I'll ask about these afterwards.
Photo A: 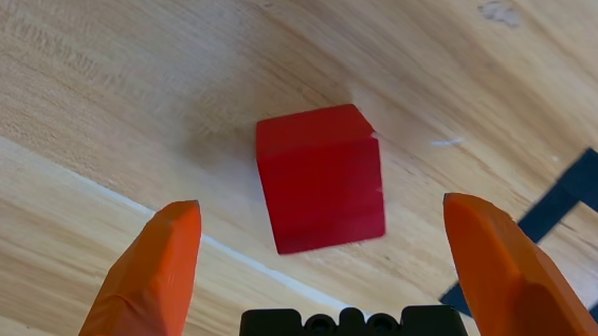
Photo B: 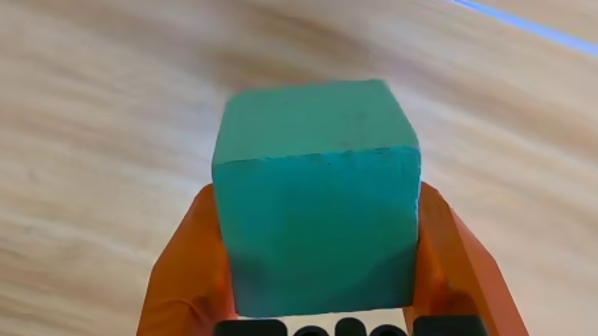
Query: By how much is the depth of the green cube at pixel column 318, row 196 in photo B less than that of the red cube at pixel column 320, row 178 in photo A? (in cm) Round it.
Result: 4 cm
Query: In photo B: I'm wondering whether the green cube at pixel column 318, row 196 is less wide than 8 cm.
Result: yes
